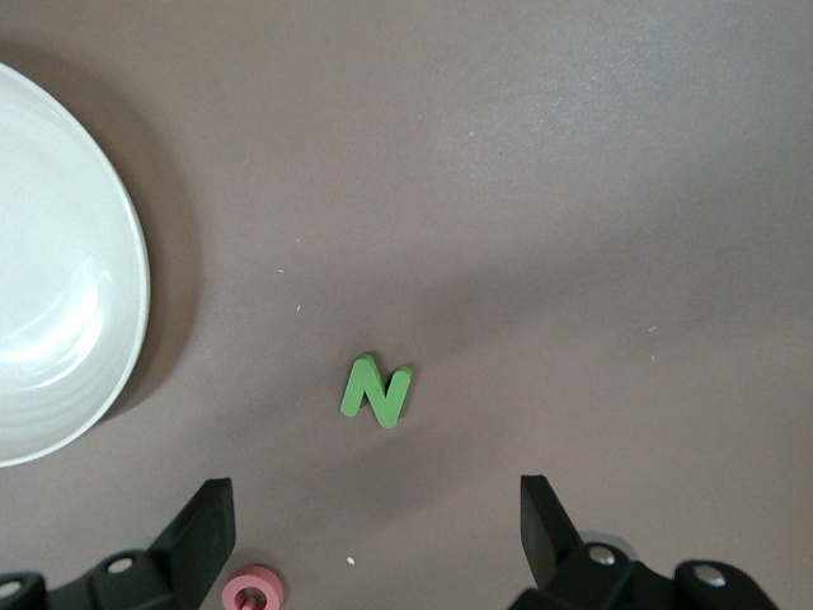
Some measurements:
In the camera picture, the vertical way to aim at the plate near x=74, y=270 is up.
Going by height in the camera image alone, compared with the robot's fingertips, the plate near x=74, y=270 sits higher.
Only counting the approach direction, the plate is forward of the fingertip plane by 8.7 cm.
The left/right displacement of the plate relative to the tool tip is 15.4 cm to the left.
